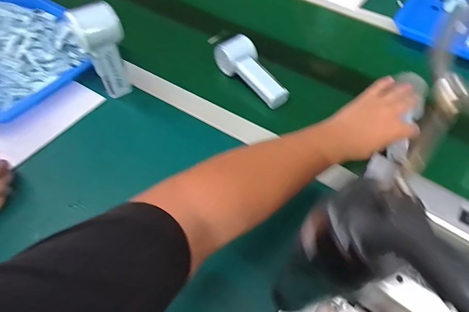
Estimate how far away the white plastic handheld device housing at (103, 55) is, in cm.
51.6
